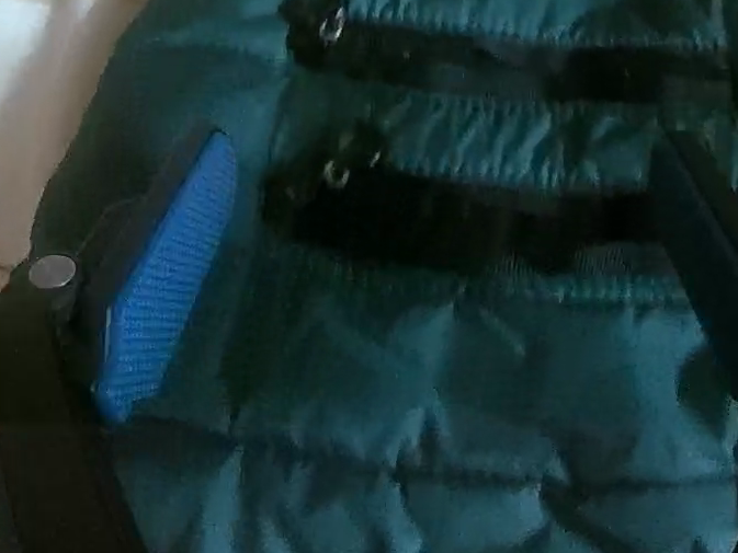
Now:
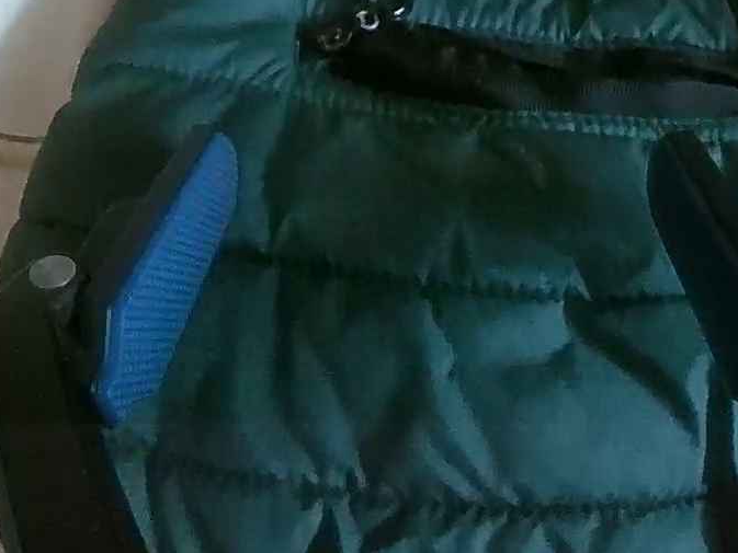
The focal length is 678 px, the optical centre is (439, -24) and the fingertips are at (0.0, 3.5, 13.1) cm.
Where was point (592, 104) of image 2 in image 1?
[584, 268]
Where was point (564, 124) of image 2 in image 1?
[552, 291]
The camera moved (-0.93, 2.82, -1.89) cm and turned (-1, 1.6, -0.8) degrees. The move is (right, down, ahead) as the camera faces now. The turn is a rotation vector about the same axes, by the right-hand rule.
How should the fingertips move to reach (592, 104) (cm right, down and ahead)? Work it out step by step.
Match in image 1: (584, 268)
Lens distortion: too large to triangulate
Depth by eye ≈ 14.7 cm
Right of the camera = (x - centre x) · depth / focal length = (592 - 439) · 14.7 / 678 = 3.3 cm
Down from the camera = (y - centre y) · depth / focal length = (104 - (-24)) · 14.7 / 678 = 2.8 cm
Offset = (right, down, depth) - fingertips = (3.3, 2.8, 14.7) - (0.0, 3.5, 13.1) = (3.3, -0.7, 1.6) cm
Between the fingers? no
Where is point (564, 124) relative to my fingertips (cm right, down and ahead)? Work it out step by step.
Match in image 1: (552, 291)
Lens distortion: too large to triangulate
Depth by eye ≈ 14.2 cm
Right of the camera = (x - centre x) · depth / focal length = (564 - 439) · 14.2 / 678 = 2.6 cm
Down from the camera = (y - centre y) · depth / focal length = (124 - (-24)) · 14.2 / 678 = 3.1 cm
Offset = (right, down, depth) - fingertips = (2.6, 3.1, 14.2) - (0.0, 3.5, 13.1) = (2.6, -0.4, 1.1) cm
Between the fingers? maybe
